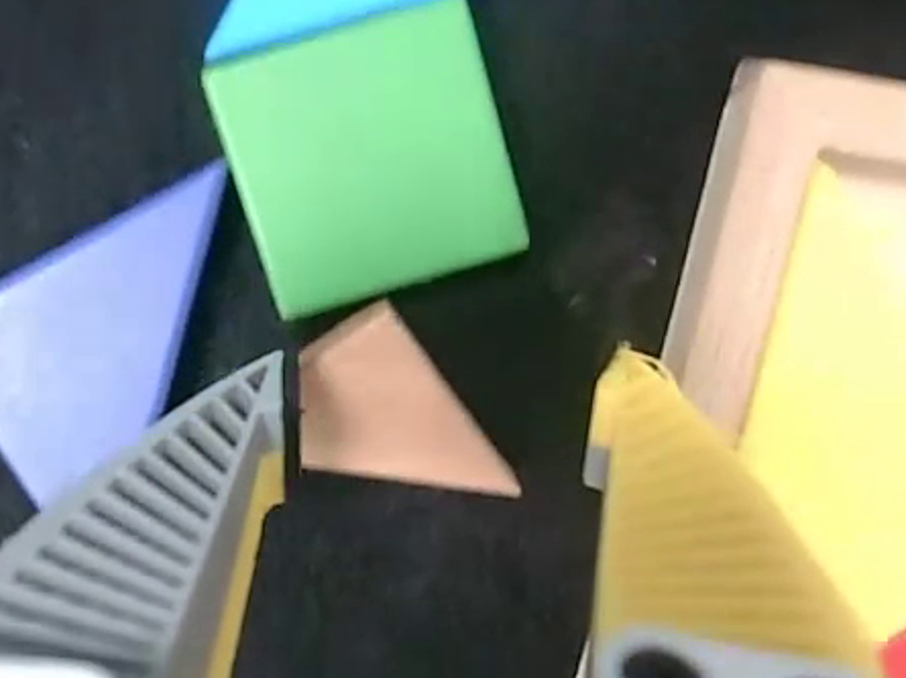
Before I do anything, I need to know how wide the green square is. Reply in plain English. Around 3.4 centimeters across.
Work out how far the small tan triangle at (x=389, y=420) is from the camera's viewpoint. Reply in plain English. Estimated at 12.4 centimeters.
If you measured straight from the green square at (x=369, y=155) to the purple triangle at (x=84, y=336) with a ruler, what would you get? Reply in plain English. Straight line: 4.4 centimeters.
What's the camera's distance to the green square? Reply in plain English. The depth is 11.6 centimeters.
